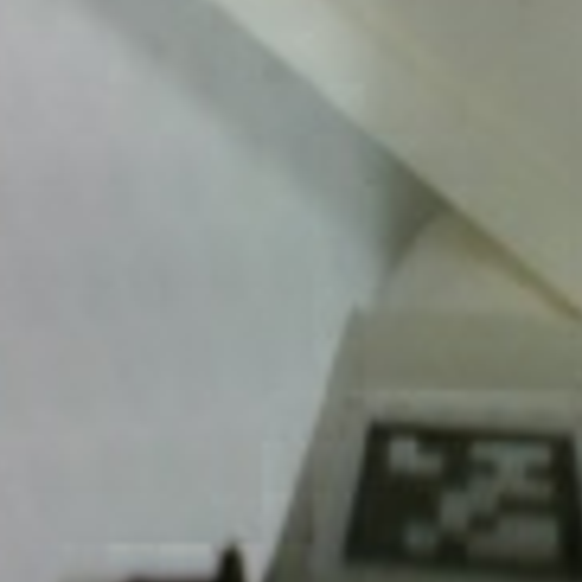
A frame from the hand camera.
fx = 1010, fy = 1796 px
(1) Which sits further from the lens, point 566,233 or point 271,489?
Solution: From the camera's viewpoint, the farther of point 271,489 and point 566,233 is point 271,489.
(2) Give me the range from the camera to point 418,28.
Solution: Point 418,28 lies at roughly 12.0 cm from the camera.
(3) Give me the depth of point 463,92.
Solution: The estimated depth of point 463,92 from the camera is 12.0 cm.
